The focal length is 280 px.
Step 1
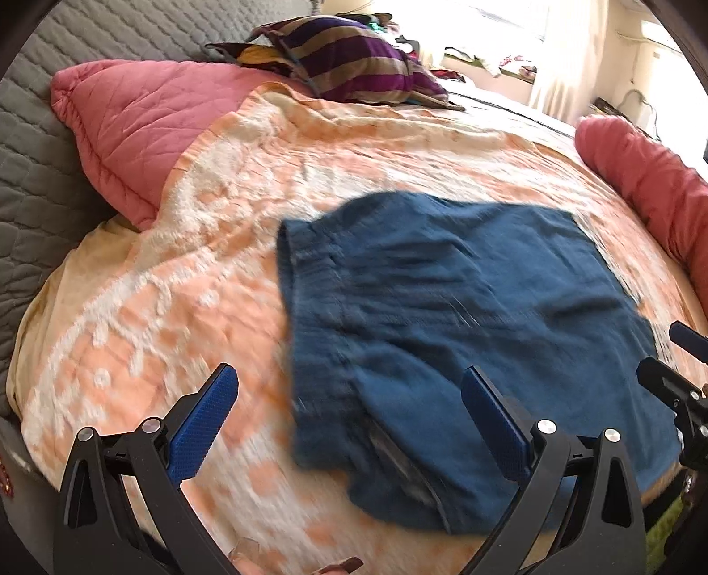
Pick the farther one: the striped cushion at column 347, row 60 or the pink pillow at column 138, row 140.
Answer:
striped cushion
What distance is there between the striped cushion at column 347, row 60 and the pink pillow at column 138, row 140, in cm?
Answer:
46.0
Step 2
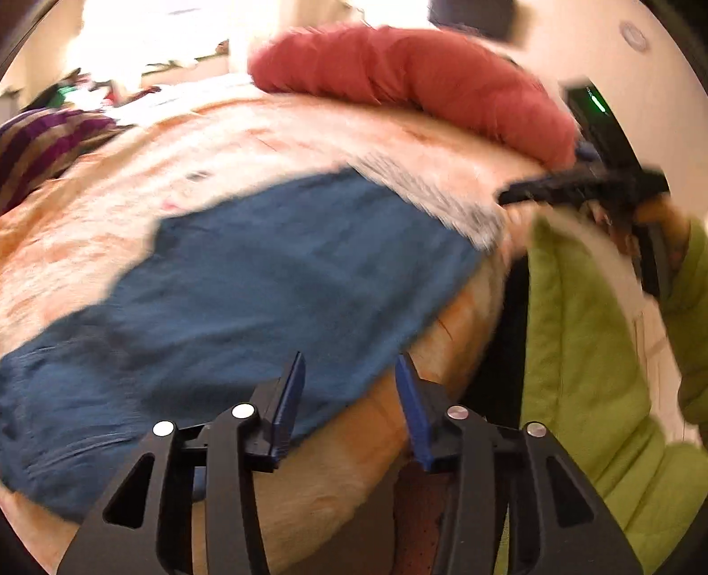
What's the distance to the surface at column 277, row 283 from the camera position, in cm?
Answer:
18.9
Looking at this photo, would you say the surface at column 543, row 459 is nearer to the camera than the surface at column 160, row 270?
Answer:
Yes
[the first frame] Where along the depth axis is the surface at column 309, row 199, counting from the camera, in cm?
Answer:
30.6
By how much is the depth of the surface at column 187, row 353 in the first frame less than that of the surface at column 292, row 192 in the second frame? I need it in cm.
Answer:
9.9
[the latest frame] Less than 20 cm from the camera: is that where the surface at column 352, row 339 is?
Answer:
Yes
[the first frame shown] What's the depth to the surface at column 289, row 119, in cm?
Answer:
39.6
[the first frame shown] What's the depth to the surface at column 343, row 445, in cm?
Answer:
12.9
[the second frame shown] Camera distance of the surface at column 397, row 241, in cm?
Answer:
23.3
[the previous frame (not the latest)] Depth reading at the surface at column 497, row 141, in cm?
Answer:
48.9
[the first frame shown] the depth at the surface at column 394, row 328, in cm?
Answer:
18.1
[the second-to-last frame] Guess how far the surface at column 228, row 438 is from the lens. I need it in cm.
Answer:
13.1
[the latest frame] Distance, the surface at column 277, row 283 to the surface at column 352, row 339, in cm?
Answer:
6.8
